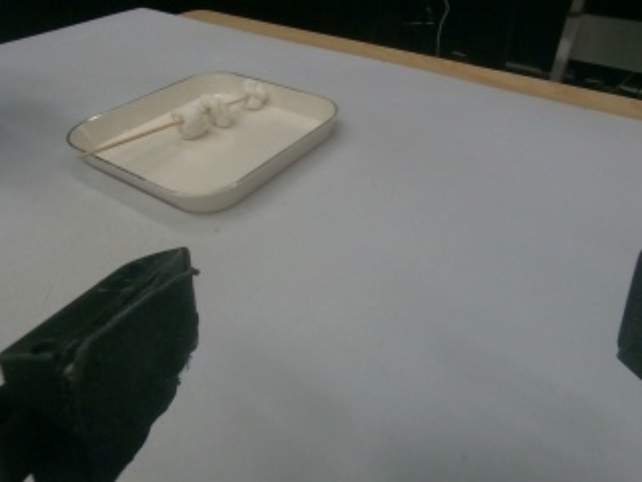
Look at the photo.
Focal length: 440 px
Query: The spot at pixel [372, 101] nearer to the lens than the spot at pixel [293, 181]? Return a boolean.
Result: False
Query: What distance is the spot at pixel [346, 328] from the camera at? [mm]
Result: 199 mm
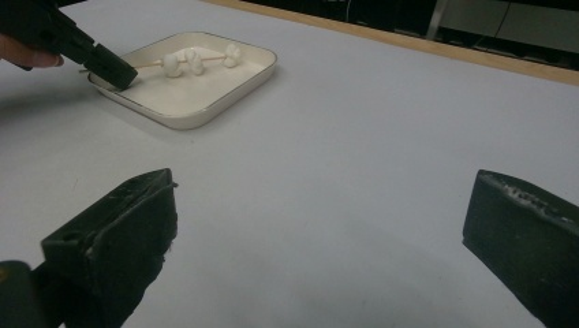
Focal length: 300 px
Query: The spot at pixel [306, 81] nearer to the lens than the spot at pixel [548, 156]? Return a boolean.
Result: False
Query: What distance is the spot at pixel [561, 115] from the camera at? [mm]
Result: 267 mm
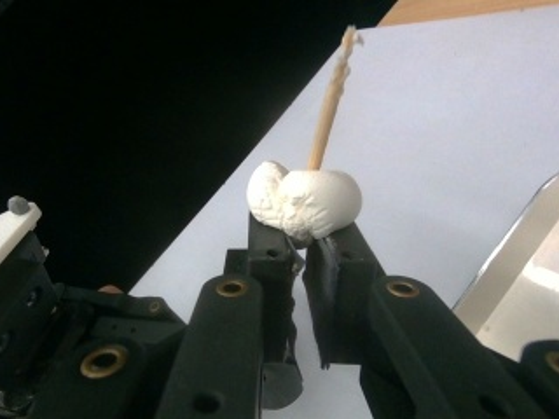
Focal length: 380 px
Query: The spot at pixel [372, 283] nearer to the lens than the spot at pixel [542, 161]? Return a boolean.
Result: True
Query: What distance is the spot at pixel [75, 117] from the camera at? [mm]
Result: 751 mm
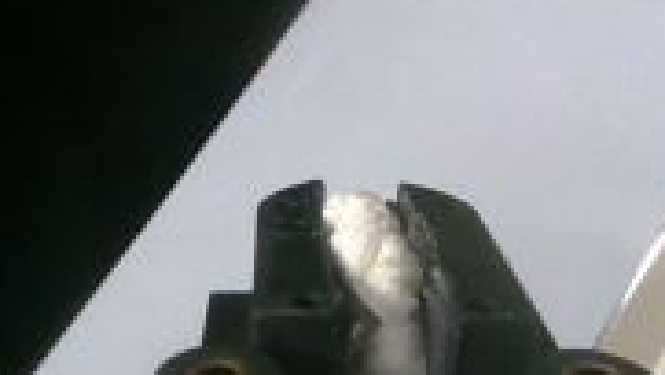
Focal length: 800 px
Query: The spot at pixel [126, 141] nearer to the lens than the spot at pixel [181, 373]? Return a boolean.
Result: False
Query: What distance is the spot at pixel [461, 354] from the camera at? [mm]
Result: 79 mm
